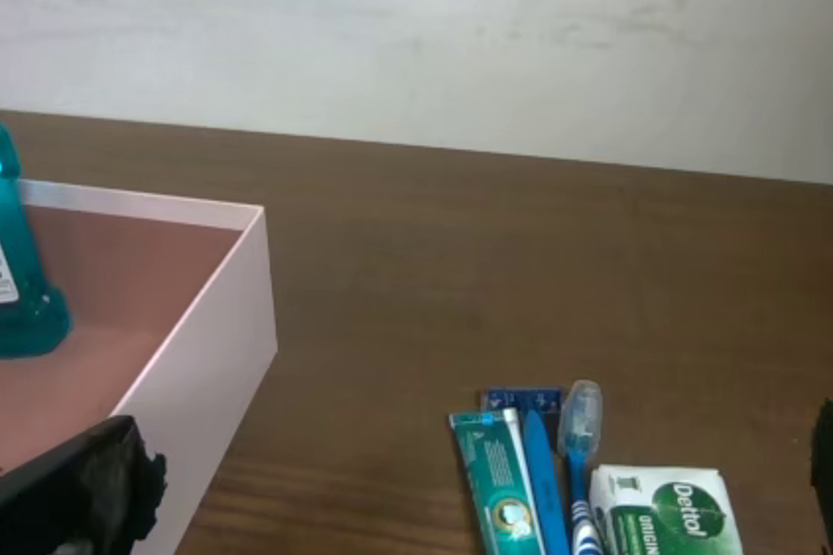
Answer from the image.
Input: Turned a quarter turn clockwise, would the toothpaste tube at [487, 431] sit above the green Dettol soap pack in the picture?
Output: yes
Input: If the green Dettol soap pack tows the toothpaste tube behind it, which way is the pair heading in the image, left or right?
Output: right
